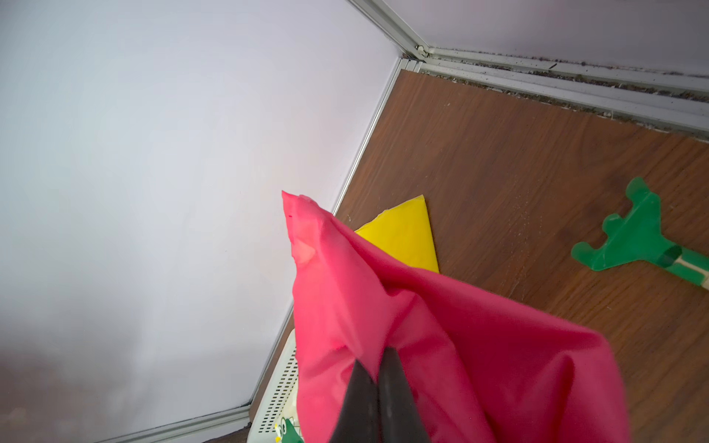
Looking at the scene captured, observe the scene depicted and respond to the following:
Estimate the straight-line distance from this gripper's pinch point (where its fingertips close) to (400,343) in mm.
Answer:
13

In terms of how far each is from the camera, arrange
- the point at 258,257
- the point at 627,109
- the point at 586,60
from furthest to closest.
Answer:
the point at 258,257, the point at 586,60, the point at 627,109

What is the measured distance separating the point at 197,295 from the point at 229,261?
11.3 centimetres

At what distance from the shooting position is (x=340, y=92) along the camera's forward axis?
19.02 inches

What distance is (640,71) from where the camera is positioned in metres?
0.23

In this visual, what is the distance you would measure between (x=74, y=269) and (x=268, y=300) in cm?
37.5

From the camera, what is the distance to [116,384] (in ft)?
1.99

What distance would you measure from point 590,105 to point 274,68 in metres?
0.43

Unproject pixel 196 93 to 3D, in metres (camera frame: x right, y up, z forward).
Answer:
(-0.257, 0.189, 0.387)

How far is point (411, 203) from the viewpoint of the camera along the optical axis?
39.8cm

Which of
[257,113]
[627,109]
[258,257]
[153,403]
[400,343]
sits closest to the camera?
[400,343]

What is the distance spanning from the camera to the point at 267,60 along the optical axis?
1.329 ft

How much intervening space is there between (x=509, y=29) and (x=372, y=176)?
29.0 cm

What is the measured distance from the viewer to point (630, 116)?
223mm

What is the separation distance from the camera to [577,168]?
0.788ft

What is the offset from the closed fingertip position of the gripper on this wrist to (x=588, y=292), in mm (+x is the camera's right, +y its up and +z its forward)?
(197, -7, 126)

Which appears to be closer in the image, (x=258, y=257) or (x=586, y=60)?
(x=586, y=60)

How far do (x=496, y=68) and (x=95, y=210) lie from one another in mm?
650

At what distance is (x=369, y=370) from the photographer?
8.5cm

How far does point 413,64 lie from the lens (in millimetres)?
466

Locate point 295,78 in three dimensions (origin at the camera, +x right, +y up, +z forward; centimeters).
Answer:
(-11.5, 23.7, 43.7)

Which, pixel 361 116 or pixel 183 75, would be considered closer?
pixel 183 75

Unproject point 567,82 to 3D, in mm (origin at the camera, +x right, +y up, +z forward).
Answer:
(223, 142, 268)

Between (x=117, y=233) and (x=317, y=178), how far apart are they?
1.214 feet

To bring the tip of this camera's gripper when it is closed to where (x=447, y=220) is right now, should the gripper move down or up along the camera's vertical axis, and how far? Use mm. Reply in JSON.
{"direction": "up", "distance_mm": 54}

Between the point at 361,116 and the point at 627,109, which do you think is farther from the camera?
the point at 361,116

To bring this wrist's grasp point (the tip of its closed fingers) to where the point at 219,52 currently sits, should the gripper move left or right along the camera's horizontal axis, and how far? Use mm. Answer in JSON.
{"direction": "left", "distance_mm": 218}
